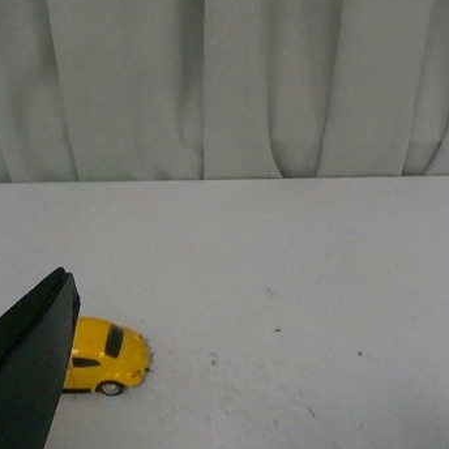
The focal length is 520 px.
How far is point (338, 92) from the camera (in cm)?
47.1
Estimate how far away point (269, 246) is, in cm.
50.7
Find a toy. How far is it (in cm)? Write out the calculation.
Location: (106, 356)
Edge pixels: (103, 392), (117, 325)
Size in pixels = √((117 − 103)² + (392 − 325)²) = 68 px
True size ≈ 4.6 cm
Distance = focal length × true size ÷ size in pixels = 520 × 4.6 ÷ 68 = 35.2 cm
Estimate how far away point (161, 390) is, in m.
0.369
